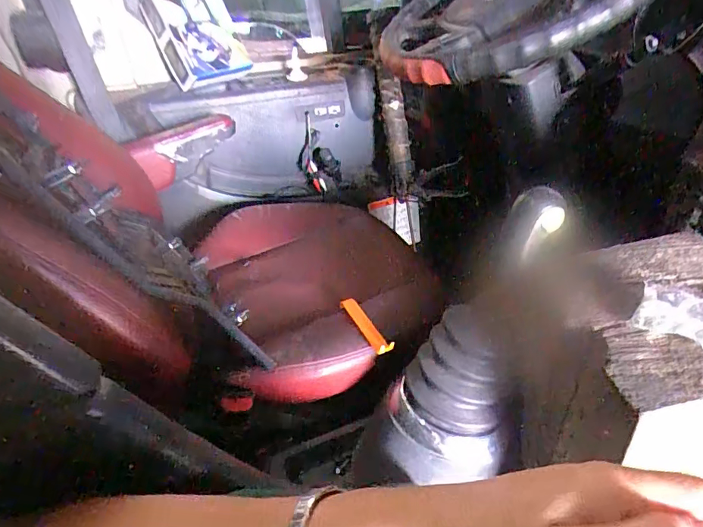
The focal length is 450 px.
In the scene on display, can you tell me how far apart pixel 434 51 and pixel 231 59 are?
0.54 m

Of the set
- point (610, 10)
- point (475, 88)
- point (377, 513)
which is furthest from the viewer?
point (475, 88)

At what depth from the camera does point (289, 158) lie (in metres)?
1.19

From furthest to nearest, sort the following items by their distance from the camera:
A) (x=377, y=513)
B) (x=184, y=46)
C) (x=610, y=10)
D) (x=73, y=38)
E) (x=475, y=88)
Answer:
(x=184, y=46)
(x=73, y=38)
(x=475, y=88)
(x=610, y=10)
(x=377, y=513)

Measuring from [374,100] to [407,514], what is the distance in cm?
108.1

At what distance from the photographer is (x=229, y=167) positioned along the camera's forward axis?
1.18 meters

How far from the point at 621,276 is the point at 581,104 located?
1.633 ft

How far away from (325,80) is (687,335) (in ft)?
3.15

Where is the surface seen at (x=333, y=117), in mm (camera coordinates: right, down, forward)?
(-45, -385, 1207)

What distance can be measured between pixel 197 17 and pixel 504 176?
791mm

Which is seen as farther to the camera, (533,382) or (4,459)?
(533,382)

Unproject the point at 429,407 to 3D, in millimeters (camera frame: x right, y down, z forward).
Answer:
(94, 174, 542)

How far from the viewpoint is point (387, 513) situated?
0.627 ft

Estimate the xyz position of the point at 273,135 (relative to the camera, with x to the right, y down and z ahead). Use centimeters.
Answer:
(-19.0, -31.7, 114.5)

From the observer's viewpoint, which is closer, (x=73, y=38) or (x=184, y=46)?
(x=73, y=38)

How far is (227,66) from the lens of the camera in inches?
40.03

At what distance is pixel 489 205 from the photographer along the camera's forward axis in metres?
1.19

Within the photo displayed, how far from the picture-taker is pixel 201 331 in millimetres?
577

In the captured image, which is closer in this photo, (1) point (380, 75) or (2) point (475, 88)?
(2) point (475, 88)

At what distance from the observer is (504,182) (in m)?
1.11

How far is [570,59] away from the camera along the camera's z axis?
27.20 inches

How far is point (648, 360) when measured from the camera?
35.6 cm

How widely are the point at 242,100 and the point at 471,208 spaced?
2.076ft
